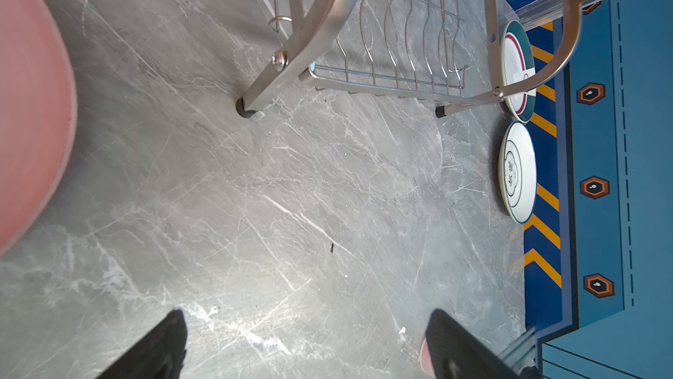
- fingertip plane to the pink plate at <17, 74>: 0.09 m
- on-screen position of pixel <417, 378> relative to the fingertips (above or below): below
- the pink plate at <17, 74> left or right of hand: left
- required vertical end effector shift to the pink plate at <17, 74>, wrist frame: up by 0.08 m
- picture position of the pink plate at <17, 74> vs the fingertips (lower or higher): higher
